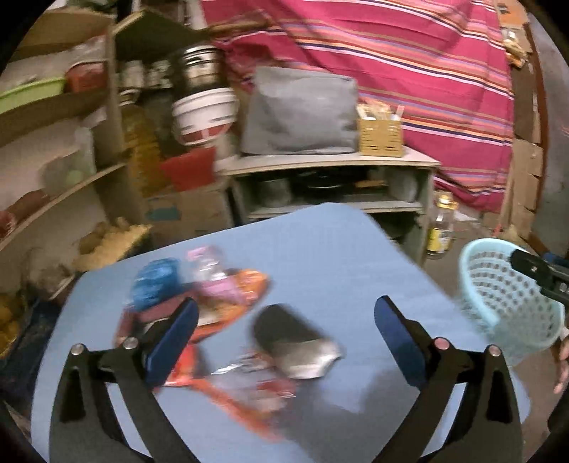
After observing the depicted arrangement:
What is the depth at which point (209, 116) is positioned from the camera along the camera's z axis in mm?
798

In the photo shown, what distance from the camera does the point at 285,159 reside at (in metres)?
0.77

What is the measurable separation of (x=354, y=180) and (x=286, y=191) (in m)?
0.28

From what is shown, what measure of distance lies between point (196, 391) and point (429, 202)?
0.89 metres

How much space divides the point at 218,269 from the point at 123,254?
540mm

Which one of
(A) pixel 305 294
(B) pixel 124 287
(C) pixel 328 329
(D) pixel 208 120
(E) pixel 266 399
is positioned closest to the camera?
(E) pixel 266 399

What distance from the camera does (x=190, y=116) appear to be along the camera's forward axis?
787mm

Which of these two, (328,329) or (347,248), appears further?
(347,248)

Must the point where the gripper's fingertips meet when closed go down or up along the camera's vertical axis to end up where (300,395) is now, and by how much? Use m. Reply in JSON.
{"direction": "down", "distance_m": 0.125}

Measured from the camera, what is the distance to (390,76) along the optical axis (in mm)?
749

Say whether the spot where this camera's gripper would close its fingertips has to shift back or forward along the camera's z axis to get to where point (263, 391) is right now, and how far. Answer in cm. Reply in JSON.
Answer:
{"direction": "forward", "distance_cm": 5.1}

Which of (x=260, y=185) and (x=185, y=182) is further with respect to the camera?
(x=260, y=185)

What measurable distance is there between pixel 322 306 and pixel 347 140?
65.0cm

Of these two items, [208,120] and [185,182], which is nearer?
[185,182]

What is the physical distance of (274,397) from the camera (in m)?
0.17

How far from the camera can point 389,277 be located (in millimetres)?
290

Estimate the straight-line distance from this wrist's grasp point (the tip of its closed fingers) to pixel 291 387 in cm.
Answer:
13.2

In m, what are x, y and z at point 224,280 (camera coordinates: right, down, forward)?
(-0.075, 0.059, 0.264)

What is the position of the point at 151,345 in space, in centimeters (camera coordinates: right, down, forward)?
(-5.0, 4.1, 6.3)

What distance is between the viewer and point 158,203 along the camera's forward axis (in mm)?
715

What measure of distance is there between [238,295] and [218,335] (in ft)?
0.20

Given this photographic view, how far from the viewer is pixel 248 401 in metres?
0.17

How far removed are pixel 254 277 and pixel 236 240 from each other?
0.14m

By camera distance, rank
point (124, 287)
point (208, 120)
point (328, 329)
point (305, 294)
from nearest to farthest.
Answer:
point (328, 329) → point (305, 294) → point (124, 287) → point (208, 120)

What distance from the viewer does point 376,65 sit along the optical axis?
735 millimetres

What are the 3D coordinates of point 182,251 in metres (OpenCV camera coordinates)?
(-0.214, 0.037, 0.422)

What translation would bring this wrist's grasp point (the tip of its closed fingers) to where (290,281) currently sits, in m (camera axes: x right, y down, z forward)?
(0.008, 0.036, 0.191)
